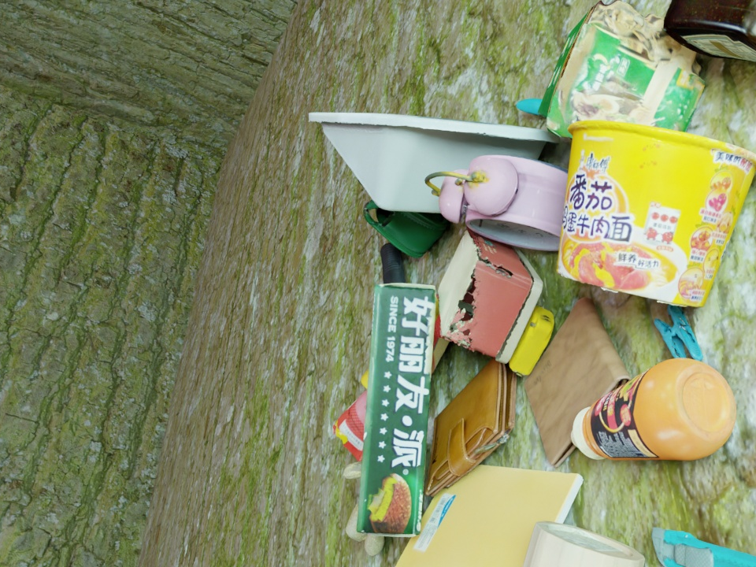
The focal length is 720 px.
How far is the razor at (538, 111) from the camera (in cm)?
77.2
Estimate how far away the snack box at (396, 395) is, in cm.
73.2
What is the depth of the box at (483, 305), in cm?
70.4
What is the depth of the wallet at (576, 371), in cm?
62.3
